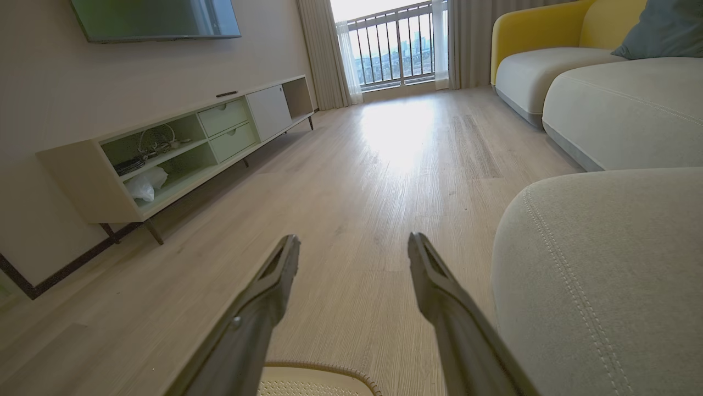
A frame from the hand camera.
Given the screen at column 154, row 19 and the seat at column 603, row 275, return the one closer to the camera. I'd say the seat.
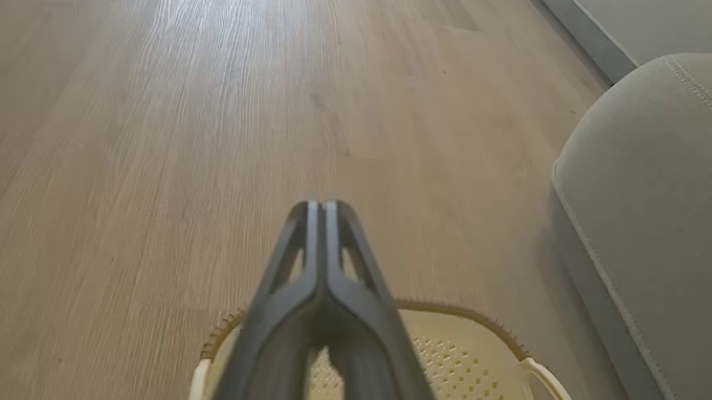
Given the spot at column 253, row 243 and the spot at column 116, row 291, return the one closer to the camera. I'd say the spot at column 116, row 291.
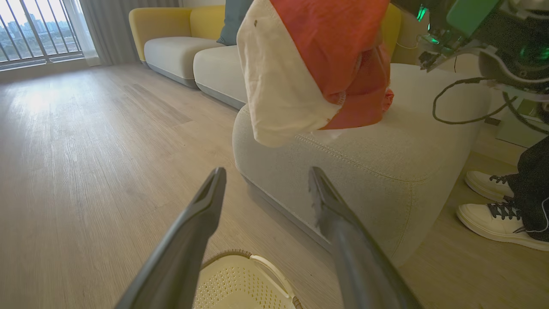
Given the garment at column 326, row 56 and the seat at column 364, row 171, return the one closer to the camera. I'd say the garment.
